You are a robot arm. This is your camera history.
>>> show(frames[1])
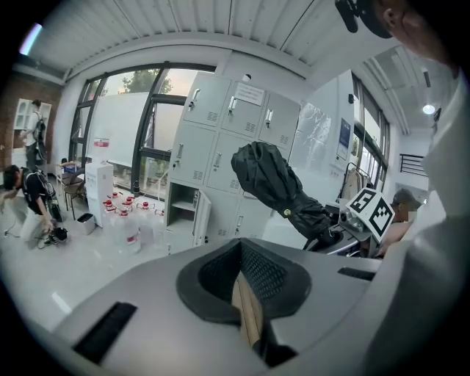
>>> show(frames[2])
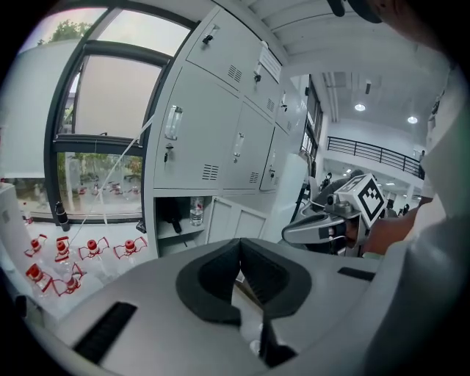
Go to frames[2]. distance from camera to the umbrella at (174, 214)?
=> 560 millimetres, roughly.
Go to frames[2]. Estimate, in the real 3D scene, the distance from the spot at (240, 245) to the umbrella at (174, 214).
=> ~584 millimetres
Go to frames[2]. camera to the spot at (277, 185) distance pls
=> Roughly 938 millimetres from the viewpoint.
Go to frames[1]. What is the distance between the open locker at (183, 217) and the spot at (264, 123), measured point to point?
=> Looks like 1214 millimetres.
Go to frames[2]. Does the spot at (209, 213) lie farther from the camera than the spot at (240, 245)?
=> Yes
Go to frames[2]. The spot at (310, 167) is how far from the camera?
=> The depth is 2165 millimetres.
